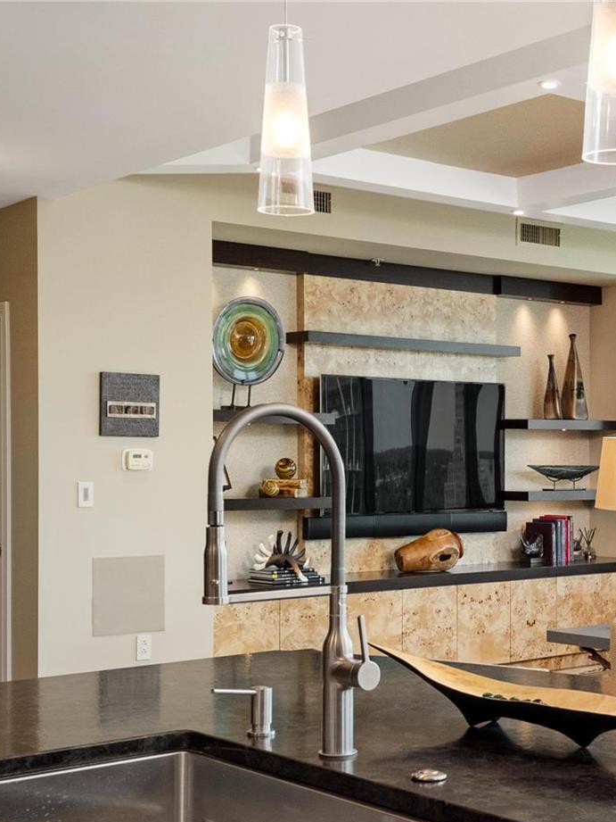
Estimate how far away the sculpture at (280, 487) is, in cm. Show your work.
Endpoints: (259, 488), (307, 488)
True span ≈ 27.3 cm
Apparent span = 307 - 259 = 48 px
Focal length ≈ 1430 px
Depth = focal length * true span / apparent span = 1430 * 27.3 / 48 = 813.3 cm
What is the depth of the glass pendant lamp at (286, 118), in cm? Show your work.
Endpoints: (286, 22), (285, 216)
True span ≈ 32.1 cm
Apparent span = sqrt((286 - 285)^2 + (216 - 22)^2) = 194 px
Depth = focal length * true span / apparent span = 1430 * 32.1 / 194 = 236.6 cm
